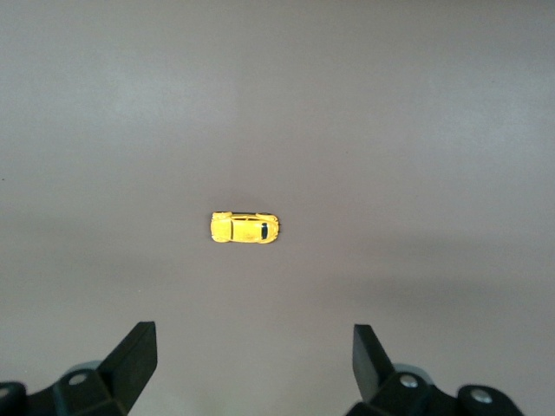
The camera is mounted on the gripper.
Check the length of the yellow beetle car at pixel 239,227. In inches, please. 4.1 in.
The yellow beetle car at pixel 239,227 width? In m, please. 0.045 m.
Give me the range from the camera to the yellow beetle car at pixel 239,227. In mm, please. 514 mm.
